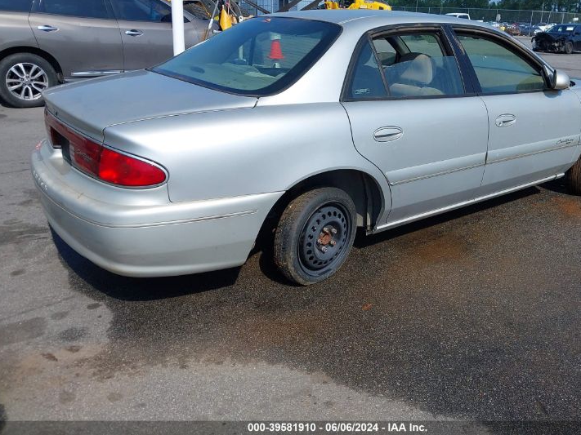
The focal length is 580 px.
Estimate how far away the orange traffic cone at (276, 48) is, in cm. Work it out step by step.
Edges: (278, 33), (274, 67)
Real size ≈ 21.0 cm
Size in pixels = sqrt((278 - 274)^2 + (67 - 33)^2) = 34 px
Depth = focal length * real size / size in pixels = 580 * 21.0 / 34 = 358.2 cm
